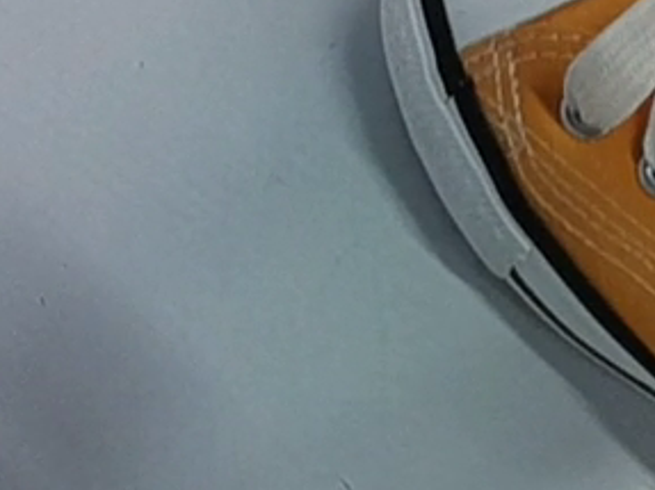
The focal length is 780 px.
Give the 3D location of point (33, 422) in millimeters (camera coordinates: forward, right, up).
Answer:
(164, -67, -38)

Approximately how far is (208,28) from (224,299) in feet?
0.244

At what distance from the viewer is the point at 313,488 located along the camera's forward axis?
0.494ft

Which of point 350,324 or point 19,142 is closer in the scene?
point 350,324

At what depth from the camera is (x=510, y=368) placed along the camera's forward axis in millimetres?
154

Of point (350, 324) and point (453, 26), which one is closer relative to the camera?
point (453, 26)

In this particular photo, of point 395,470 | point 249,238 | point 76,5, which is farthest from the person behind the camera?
point 76,5

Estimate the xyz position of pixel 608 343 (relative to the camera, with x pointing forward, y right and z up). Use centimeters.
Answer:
(13.2, 5.0, -1.8)

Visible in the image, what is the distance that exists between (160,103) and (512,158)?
3.76 inches

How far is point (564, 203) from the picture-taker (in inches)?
5.02

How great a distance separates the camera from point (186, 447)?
0.157 meters

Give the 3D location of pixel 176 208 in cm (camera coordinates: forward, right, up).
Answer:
(17.8, -3.5, 0.8)

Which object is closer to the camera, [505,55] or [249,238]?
[505,55]

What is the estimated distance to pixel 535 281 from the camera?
14.2 centimetres

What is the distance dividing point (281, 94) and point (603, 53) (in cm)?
9.0

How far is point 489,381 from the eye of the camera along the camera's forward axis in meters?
0.154

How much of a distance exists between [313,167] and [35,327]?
0.074 meters

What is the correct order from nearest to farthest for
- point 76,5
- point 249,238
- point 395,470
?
1. point 395,470
2. point 249,238
3. point 76,5

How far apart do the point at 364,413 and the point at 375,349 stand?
0.014m

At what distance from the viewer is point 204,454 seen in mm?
156

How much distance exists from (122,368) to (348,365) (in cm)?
5.0

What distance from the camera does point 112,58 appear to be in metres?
0.198

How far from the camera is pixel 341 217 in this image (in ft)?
0.563
